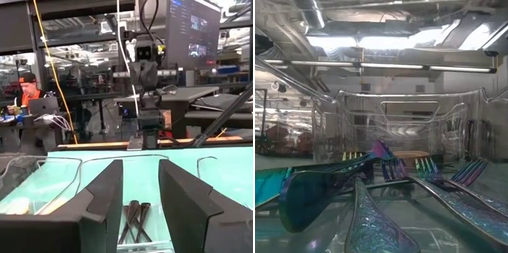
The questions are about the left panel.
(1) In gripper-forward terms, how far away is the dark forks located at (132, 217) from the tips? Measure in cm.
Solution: 24.3 centimetres
